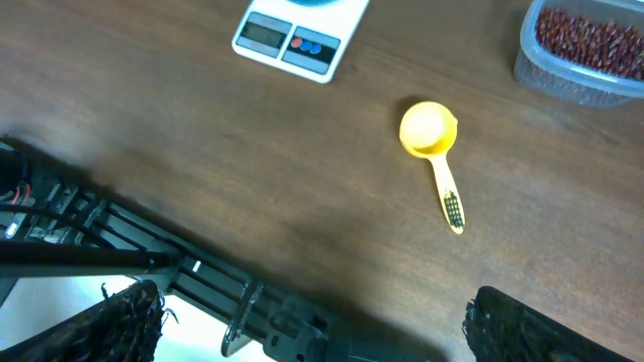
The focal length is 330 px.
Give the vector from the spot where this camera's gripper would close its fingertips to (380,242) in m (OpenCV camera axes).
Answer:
(0.073, 0.039, 0.292)

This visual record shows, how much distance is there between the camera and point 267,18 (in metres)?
0.461

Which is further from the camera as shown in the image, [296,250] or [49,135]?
[49,135]

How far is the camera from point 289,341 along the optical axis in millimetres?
342

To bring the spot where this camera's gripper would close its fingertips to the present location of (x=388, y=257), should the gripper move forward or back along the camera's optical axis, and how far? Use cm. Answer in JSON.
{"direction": "forward", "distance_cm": 28.7}

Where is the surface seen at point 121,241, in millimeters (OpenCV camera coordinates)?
(-246, 76, 402)

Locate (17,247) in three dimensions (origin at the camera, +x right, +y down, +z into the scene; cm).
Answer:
(-19.9, 4.5, 21.3)

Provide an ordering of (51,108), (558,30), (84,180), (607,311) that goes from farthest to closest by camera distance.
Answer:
(51,108) → (84,180) → (558,30) → (607,311)

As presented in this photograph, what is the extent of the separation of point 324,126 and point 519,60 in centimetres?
25.3

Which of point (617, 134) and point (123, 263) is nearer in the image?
point (123, 263)

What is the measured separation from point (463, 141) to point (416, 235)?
135 millimetres

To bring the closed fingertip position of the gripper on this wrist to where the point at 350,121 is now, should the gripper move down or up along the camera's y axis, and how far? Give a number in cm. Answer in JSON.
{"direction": "up", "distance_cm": 11.3}

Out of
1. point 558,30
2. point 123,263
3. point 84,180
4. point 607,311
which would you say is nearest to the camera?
point 123,263

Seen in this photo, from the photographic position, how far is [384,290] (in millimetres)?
372

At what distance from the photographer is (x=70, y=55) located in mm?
506

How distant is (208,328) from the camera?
0.380m

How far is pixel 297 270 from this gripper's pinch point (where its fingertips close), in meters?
0.303

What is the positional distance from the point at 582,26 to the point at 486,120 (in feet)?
0.494

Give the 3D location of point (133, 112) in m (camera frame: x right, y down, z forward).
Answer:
(-0.268, -0.098, 0.468)

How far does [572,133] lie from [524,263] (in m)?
0.175

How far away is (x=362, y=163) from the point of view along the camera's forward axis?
1.359 feet

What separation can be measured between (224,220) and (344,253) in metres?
0.156

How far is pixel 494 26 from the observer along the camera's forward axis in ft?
1.470

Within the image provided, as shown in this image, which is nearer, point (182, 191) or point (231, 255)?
point (231, 255)

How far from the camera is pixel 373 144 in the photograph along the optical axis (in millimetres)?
419

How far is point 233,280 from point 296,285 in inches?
2.87

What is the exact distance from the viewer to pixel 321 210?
15.90 inches
